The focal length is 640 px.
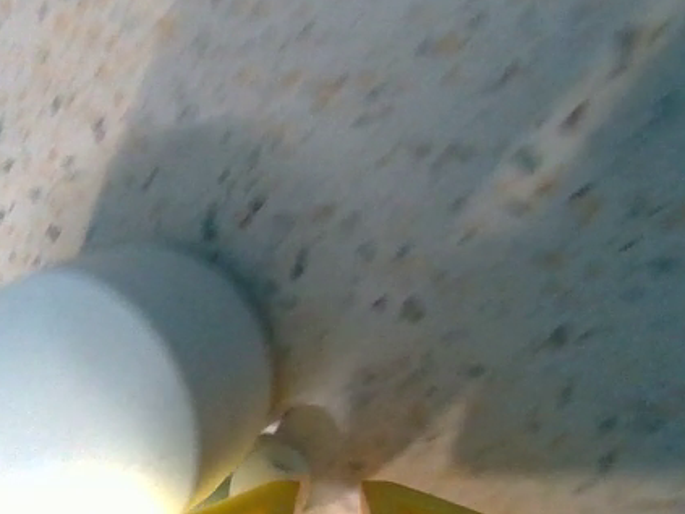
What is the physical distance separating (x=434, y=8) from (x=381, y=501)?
61mm

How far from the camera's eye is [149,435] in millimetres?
78

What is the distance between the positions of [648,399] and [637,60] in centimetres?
3.9

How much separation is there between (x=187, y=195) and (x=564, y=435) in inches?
2.53

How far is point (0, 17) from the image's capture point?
4.17 inches

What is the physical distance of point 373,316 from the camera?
3.54 inches

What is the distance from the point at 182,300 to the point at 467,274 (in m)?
0.04

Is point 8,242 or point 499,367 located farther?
point 8,242

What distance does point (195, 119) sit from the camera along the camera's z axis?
0.09m

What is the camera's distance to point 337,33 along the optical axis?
8.3 cm

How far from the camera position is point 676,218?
2.81 inches

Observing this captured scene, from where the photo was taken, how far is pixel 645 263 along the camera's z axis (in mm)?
74

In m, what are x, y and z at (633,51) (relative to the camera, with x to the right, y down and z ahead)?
(0.031, -0.022, 0.070)

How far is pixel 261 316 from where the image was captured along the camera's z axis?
98 millimetres

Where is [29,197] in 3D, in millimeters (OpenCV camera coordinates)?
(-57, -11, 113)

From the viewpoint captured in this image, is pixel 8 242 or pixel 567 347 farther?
pixel 8 242

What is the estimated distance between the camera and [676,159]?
7.0 centimetres

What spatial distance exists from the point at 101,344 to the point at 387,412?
4.1 centimetres

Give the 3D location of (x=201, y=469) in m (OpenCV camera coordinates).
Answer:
(-0.018, 0.027, 0.079)

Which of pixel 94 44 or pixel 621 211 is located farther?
pixel 94 44

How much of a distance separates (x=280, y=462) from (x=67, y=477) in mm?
31
